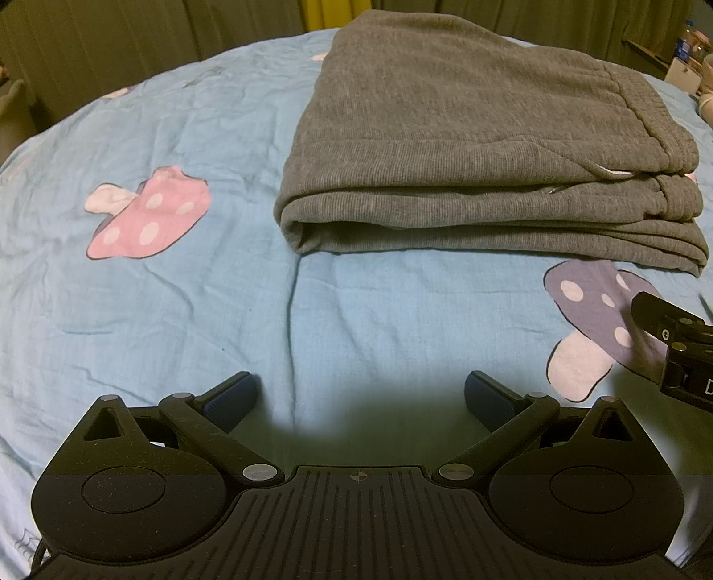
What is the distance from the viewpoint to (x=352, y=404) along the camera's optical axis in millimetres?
145

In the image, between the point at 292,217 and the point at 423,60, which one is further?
the point at 423,60

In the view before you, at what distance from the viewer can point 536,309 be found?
0.539 feet

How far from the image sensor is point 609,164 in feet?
0.48

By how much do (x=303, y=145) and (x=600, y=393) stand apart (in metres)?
0.22

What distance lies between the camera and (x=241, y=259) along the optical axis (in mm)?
190

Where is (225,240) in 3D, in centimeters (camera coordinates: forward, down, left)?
(19.8, -3.5, 8.6)

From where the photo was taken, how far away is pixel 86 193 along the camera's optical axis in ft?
0.76

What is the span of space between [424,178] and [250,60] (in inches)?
14.21

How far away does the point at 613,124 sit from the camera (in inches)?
6.64

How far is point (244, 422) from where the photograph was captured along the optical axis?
14.0 cm

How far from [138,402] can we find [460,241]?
7.84 inches

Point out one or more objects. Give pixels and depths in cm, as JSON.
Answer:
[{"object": "mushroom-print bedsheet", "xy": [178, 290], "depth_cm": 17.8}]

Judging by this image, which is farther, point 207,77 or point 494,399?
point 207,77

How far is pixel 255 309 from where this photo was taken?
17.2 cm

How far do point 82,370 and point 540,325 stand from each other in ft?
0.89

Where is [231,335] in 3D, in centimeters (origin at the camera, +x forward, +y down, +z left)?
(16.4, 2.1, 6.8)

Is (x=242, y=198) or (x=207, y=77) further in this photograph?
(x=207, y=77)
